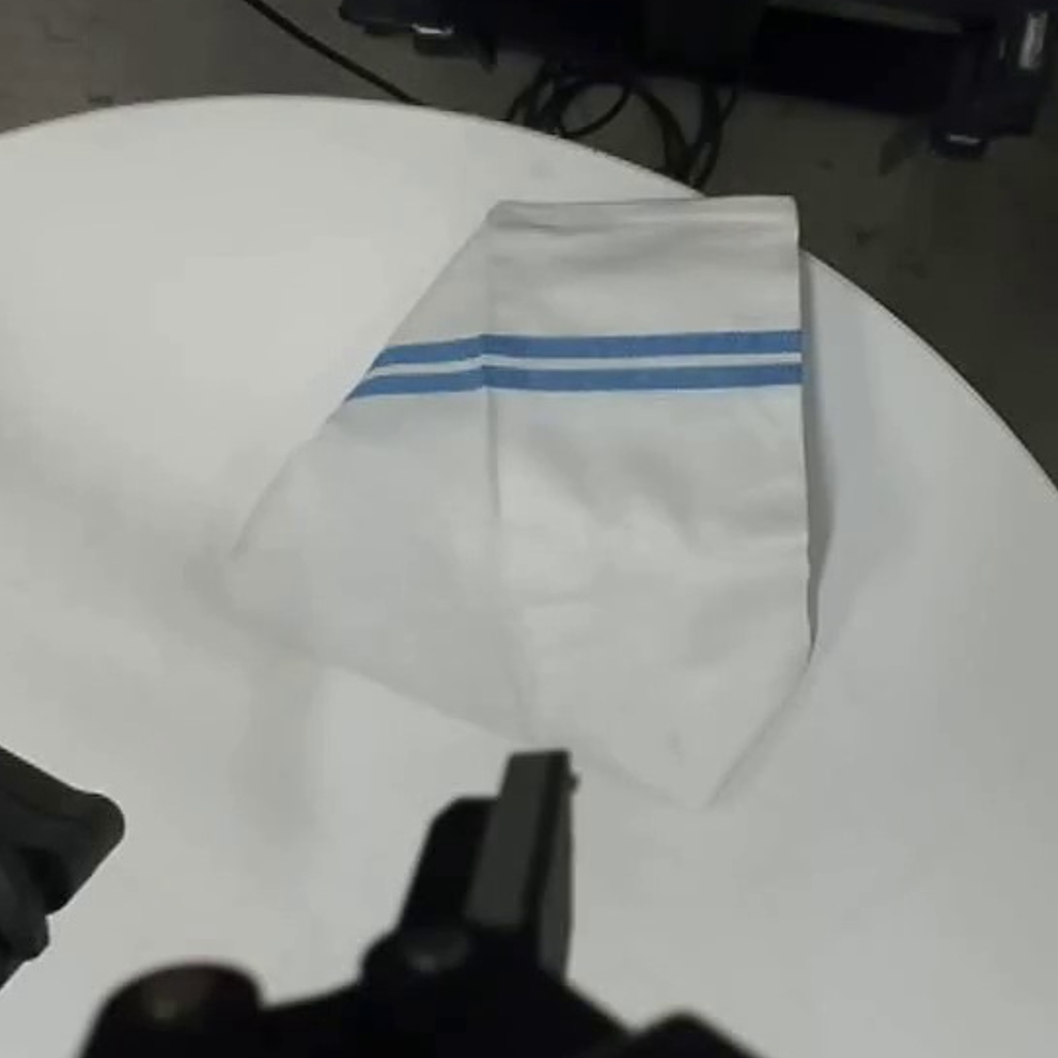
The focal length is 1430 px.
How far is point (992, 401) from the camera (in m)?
1.356
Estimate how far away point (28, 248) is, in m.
0.662
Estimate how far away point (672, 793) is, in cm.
66.2
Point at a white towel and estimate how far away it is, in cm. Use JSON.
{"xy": [647, 504], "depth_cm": 61.4}
